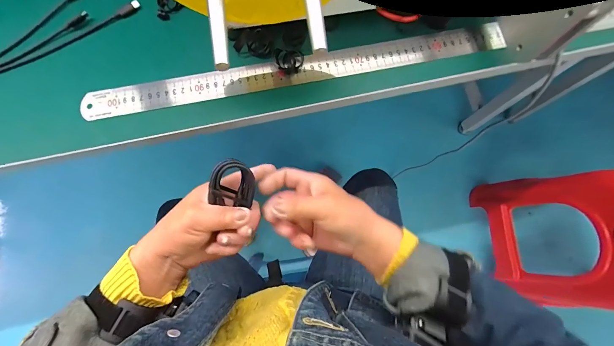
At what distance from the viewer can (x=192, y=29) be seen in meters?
0.374

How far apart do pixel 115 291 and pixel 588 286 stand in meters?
1.000

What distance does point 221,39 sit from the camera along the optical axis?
151 millimetres

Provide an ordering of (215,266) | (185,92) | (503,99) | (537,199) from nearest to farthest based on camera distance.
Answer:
(185,92)
(215,266)
(537,199)
(503,99)

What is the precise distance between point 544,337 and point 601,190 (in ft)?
2.241

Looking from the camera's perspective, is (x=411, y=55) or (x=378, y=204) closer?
(x=411, y=55)

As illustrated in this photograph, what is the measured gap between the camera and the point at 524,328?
0.223 meters

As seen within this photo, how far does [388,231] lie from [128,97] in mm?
336

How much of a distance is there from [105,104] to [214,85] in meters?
0.134

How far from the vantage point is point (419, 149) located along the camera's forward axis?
124.2 centimetres

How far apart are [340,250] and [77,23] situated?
0.433 m

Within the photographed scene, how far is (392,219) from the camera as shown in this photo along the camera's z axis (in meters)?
0.520

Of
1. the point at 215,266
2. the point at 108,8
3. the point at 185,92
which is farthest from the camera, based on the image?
the point at 215,266

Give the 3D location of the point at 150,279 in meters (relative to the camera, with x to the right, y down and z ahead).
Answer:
(-0.143, 0.097, 0.248)

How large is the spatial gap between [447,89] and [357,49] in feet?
3.164

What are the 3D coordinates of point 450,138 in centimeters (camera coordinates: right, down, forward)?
(61.1, -14.8, 115.1)

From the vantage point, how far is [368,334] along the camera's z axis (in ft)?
0.680

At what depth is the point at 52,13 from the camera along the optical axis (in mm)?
356

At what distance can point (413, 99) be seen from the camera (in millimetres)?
1215

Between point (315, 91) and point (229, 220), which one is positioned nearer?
point (229, 220)

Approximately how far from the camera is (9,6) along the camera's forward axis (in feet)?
1.171

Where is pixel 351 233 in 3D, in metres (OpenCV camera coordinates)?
(0.040, 0.055, 0.247)

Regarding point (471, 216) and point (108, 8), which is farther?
point (471, 216)
